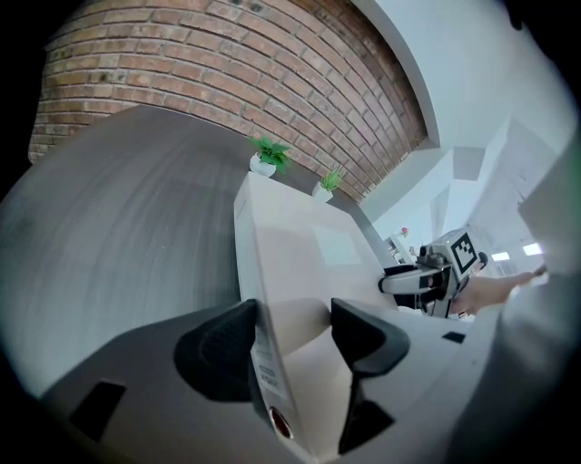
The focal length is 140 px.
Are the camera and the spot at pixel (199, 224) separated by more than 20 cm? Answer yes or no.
No
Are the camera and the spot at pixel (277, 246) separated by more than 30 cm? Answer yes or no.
No
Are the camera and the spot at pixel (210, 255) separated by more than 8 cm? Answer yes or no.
Yes
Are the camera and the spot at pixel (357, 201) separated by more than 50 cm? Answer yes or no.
Yes
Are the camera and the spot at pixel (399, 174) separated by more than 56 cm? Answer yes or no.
Yes
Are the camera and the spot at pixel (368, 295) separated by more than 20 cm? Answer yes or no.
No
